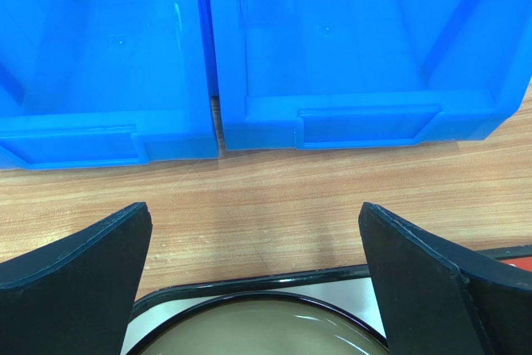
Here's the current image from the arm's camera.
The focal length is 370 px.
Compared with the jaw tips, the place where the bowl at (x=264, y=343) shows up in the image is lower.
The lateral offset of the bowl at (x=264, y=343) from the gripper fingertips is 0.4 centimetres to the right.
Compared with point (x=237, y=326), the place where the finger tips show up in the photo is higher.
